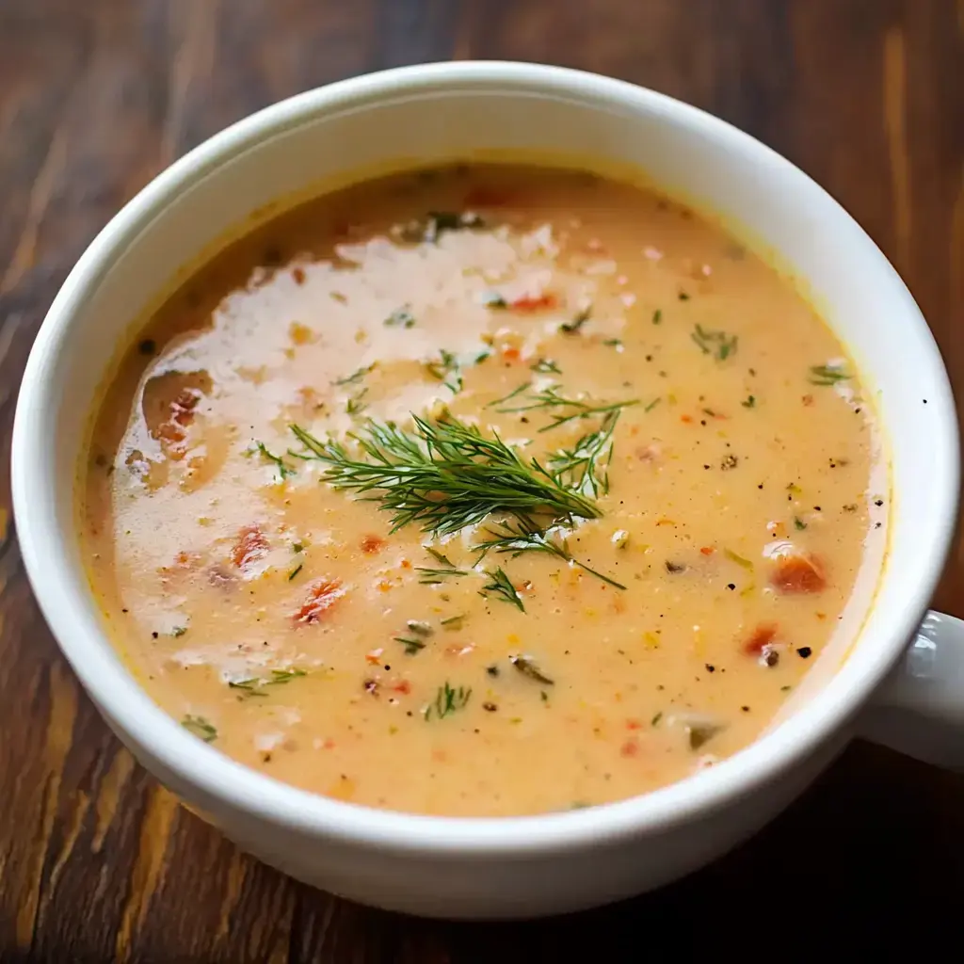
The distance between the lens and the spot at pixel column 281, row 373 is 29 cm.
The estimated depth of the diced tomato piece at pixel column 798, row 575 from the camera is 27 cm.
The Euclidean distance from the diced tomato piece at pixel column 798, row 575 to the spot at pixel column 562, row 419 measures 4 cm.
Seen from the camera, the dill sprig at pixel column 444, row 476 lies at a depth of 28 cm.
